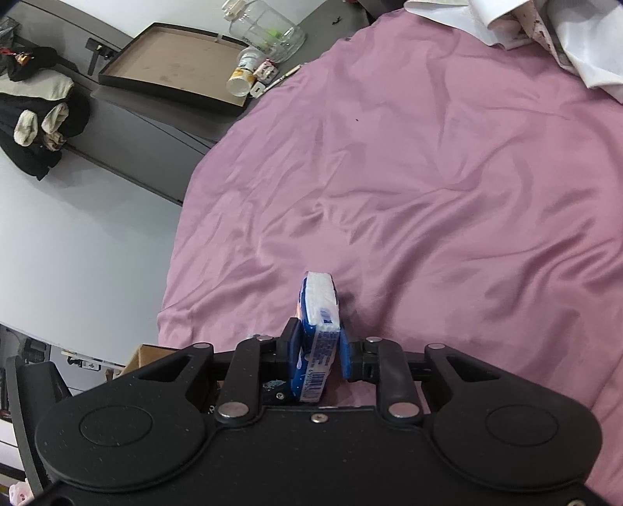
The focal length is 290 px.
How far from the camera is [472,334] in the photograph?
131mm

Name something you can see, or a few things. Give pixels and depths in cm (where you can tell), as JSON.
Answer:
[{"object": "blue tissue pack", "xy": [316, 331], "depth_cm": 12.8}, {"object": "dark shallow tray", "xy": [176, 65], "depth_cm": 60.4}, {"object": "glass jar", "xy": [268, 31]}]

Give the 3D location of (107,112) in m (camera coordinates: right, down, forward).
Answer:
(-0.915, -0.623, 0.890)

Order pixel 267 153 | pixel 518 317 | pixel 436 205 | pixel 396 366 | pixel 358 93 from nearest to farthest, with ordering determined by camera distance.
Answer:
pixel 396 366 < pixel 518 317 < pixel 436 205 < pixel 358 93 < pixel 267 153

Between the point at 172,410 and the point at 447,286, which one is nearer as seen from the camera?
the point at 172,410

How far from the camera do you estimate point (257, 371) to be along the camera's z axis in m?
0.07

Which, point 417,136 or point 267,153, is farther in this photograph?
point 267,153

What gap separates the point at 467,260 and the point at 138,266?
1.49 meters

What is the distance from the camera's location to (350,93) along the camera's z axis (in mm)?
281

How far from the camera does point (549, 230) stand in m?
0.12

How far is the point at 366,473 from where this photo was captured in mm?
40

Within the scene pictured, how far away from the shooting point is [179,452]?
4.0cm

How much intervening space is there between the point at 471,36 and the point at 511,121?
12.0 centimetres

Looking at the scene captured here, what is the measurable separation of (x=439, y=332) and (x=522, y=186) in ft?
0.32

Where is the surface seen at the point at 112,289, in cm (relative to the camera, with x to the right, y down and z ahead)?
(-98.6, 15.5, 112.9)

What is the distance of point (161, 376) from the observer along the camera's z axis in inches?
2.80

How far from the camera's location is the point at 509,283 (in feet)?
0.41

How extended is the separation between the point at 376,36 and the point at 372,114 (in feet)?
0.45
